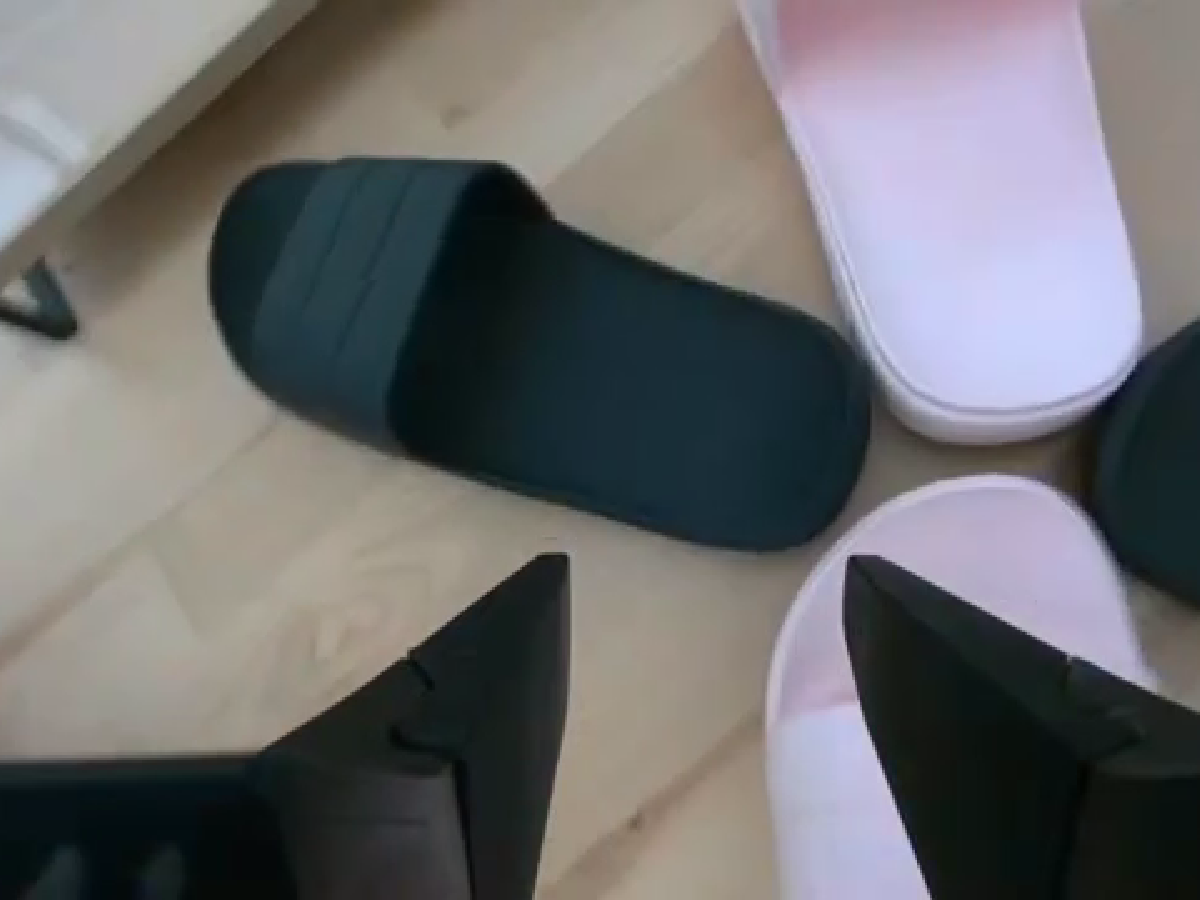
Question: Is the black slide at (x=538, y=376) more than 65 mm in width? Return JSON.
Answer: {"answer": true}

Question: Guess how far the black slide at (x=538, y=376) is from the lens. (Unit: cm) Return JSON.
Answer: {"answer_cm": 26.3}

